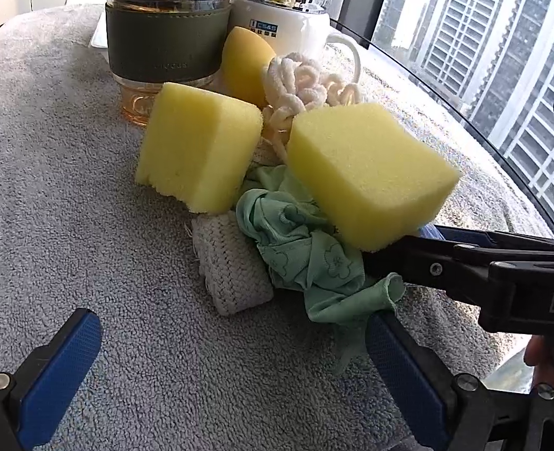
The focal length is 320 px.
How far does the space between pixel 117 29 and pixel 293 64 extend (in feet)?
0.385

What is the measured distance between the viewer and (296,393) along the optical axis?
130 mm

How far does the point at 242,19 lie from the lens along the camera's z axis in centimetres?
20.2

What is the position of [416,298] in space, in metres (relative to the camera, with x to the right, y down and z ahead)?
(0.085, 0.044, 0.179)

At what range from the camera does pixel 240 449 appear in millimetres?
109

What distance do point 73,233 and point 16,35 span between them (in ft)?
1.579

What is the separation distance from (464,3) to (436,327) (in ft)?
3.302

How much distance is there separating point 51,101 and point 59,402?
266 millimetres

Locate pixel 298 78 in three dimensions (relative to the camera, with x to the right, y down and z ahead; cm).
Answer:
(1.3, -7.8, 16.1)

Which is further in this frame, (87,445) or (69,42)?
(69,42)

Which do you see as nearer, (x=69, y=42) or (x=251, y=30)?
(x=251, y=30)

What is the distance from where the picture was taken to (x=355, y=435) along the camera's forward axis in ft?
0.399

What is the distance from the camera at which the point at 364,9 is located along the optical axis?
76.8 centimetres

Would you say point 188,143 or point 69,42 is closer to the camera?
point 188,143

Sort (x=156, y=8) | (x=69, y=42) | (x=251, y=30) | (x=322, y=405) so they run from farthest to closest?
(x=69, y=42) > (x=251, y=30) > (x=156, y=8) > (x=322, y=405)

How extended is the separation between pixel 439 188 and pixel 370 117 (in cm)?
4.8

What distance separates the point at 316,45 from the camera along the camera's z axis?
0.222 metres

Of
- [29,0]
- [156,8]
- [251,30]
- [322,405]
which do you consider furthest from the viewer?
[29,0]

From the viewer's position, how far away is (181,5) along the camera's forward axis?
6.18 inches

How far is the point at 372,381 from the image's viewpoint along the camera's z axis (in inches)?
5.53

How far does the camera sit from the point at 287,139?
163 millimetres

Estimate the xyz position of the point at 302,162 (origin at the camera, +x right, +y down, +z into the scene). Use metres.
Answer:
(0.011, -0.026, 0.131)

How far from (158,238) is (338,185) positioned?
0.101m
